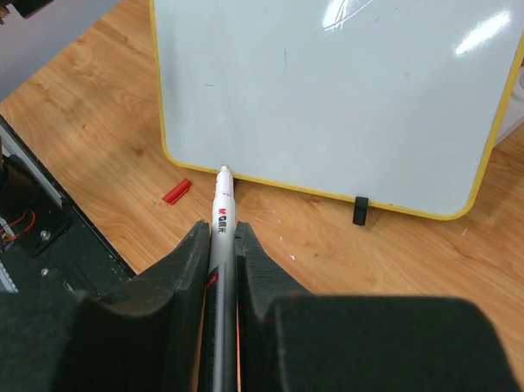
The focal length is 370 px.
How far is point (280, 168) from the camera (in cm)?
41.2
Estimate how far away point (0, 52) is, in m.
0.692
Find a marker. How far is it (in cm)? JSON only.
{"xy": [218, 368], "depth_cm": 9.1}
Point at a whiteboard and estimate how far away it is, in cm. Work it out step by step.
Location: (336, 80)
Edges: (160, 99), (506, 99)
Apparent size = 506 − 160 = 346 px
Physical size ≈ 34.0 cm
Depth = focal length × physical size ÷ apparent size = 370 × 34.0 ÷ 346 = 36.4 cm
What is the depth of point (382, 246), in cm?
39.0
